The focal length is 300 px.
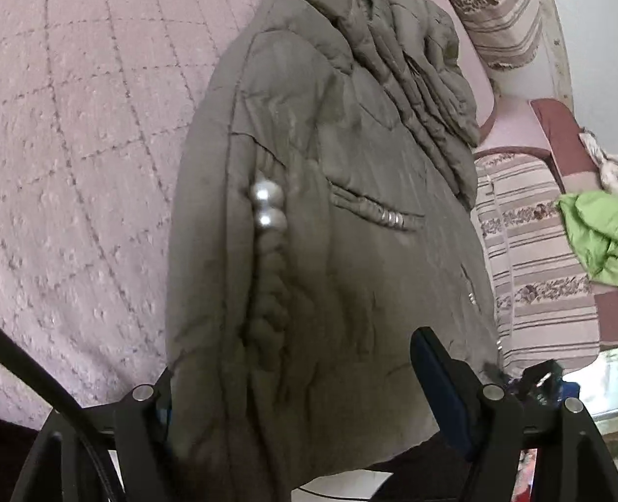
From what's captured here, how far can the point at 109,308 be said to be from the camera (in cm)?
9.1

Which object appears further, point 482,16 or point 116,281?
point 482,16

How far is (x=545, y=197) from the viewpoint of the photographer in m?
0.757

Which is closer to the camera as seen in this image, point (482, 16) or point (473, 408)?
point (473, 408)

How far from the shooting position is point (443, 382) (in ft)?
0.259

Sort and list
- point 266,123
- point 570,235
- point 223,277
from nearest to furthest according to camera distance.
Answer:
point 223,277
point 266,123
point 570,235

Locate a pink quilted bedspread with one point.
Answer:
(51,118)

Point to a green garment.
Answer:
[607,236]

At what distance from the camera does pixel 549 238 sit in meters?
0.707

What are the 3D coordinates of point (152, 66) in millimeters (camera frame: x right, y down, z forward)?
(-76, -88, 110)

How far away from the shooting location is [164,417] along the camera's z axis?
6.8 cm

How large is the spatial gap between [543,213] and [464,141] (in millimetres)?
602

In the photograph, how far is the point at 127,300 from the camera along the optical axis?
9.7cm

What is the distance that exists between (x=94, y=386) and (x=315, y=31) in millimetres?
243

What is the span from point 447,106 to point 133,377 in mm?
422

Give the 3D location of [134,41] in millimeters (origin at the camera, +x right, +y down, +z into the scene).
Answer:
(-86, -101, 102)

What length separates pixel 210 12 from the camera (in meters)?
0.146

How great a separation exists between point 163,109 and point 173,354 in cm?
10.4

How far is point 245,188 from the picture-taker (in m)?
0.099
